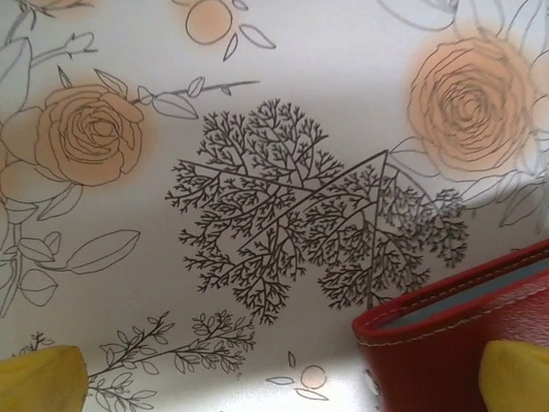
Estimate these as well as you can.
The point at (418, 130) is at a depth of 115 mm.
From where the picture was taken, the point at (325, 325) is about 114 mm away.
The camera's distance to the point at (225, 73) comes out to 108 mm.
